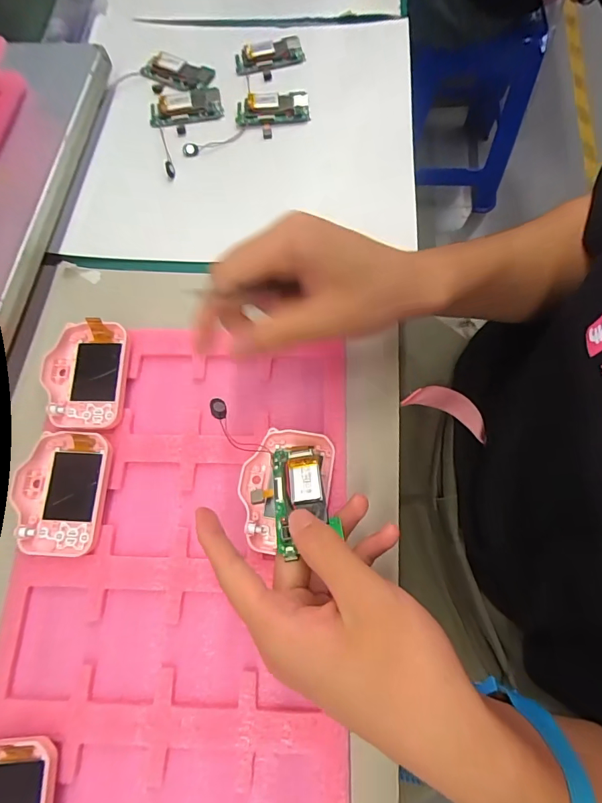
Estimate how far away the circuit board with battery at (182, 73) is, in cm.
43.0
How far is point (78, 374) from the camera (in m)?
0.303
